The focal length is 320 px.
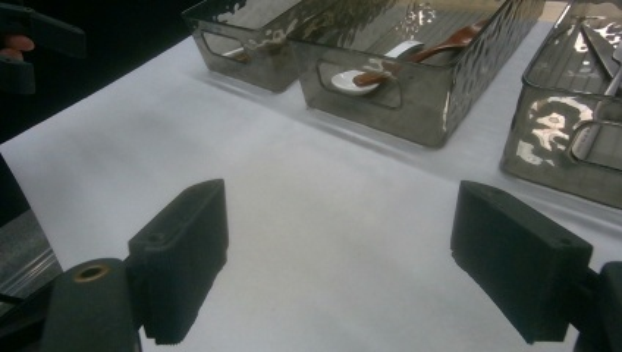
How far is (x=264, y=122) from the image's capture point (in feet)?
1.111

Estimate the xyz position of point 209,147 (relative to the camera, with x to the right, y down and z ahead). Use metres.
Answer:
(-0.105, -0.030, 0.331)

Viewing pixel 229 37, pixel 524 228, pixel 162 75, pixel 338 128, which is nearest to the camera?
pixel 524 228

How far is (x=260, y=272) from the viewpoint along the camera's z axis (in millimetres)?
223

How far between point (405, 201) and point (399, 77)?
0.300 ft

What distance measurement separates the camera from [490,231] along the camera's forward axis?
81 mm

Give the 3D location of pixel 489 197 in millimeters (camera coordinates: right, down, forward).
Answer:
(47, 6, 84)

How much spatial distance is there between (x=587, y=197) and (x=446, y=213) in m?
0.085

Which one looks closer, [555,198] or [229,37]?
[555,198]

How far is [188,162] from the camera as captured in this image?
1.057 ft

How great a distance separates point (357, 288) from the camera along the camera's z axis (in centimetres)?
20.1

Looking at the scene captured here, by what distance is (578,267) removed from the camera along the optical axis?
0.063 metres

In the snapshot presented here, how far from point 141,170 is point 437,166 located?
28.6cm

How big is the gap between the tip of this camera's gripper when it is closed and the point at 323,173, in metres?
0.160

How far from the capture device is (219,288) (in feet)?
0.726

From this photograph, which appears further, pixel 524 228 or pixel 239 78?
pixel 239 78

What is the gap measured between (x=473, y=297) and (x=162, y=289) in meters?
0.178

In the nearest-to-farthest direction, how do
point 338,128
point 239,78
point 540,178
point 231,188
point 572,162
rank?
point 572,162 < point 540,178 < point 231,188 < point 338,128 < point 239,78

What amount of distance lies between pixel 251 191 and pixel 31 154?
0.324m

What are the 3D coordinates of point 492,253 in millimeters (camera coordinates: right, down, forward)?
(46, 20, 81)

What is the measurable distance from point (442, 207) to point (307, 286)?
0.110 meters

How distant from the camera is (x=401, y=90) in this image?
0.783 feet

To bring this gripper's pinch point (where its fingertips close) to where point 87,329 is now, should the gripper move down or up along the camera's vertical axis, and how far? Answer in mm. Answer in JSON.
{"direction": "down", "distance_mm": 16}

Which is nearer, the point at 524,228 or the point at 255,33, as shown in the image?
the point at 524,228

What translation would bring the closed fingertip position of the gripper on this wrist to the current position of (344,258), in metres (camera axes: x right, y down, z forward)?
(0.014, 0.050, 0.104)

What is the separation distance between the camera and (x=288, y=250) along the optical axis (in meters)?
0.230

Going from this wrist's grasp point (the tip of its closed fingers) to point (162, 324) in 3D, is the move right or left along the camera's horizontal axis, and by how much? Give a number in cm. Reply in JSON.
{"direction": "left", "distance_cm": 4.0}
